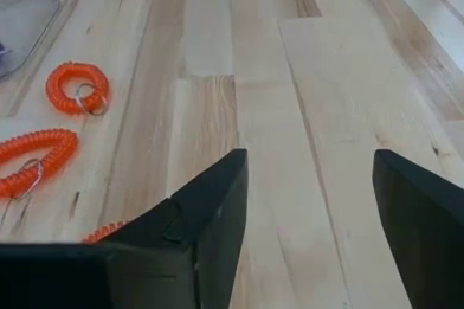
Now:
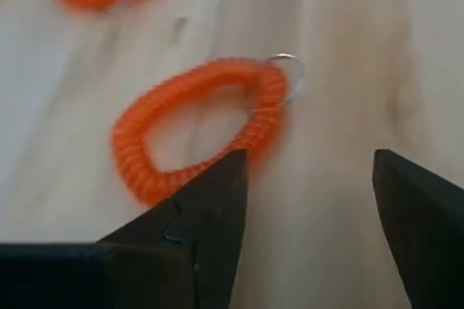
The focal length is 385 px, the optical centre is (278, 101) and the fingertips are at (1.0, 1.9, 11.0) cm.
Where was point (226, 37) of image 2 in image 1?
[112, 204]
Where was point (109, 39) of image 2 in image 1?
[20, 221]
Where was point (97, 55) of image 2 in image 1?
[11, 235]
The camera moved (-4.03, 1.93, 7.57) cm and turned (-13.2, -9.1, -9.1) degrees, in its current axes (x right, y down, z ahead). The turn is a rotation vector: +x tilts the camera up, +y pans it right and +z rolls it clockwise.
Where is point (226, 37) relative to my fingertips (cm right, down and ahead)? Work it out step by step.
In image 1: (112, 204)
Lens distortion: small
Corrected for the turn = (112, 204) rotated by (13.2, 9.1, 9.1) degrees = (178, 90)
Shift in y = 90 - 37 = 53 px
Pixels from centre = 90 - 101 = -11 px
Depth = (focal length * move down - pixels from centre * move ahead) / shift = (385 * 1.93 - (-11) * 7.57) / 53 = (743.05 - (-83.27)) / 53 = 826.32 / 53 = 15.6 cm
Right of the camera = (x - centre x) * depth / focal length = (226 - 278) * 15.6 / 385 = -2.1 cm
Down from the camera = (y - centre y) * depth / focal length = (37 - 101) * 15.6 / 385 = -2.6 cm
Offset = (right, down, depth) - fingertips = (-2.1, -2.6, 15.6) - (1.0, 1.9, 11.0) = (-3.1, -4.5, 4.6) cm
Would the fingertips close on that exact spot? no
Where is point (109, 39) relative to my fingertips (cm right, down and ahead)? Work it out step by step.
In image 1: (20, 221)
Lens distortion: small
Corrected for the turn = (20, 221) rotated by (13.2, 9.1, 9.1) degrees = (100, 90)
Shift in y = 90 - 39 = 51 px
Pixels from centre = 90 - 101 = -11 px
Depth = (focal length * move down - pixels from centre * move ahead) / shift = (385 * 1.93 - (-11) * 7.57) / 51 = (743.05 - (-83.27)) / 51 = 826.32 / 51 = 16.2 cm
Right of the camera = (x - centre x) * depth / focal length = (109 - 278) * 16.2 / 385 = -7.1 cm
Down from the camera = (y - centre y) * depth / focal length = (39 - 101) * 16.2 / 385 = -2.6 cm
Offset = (right, down, depth) - fingertips = (-7.1, -2.6, 16.2) - (1.0, 1.9, 11.0) = (-8.1, -4.5, 5.2) cm
Would the fingertips close on that exact spot? no
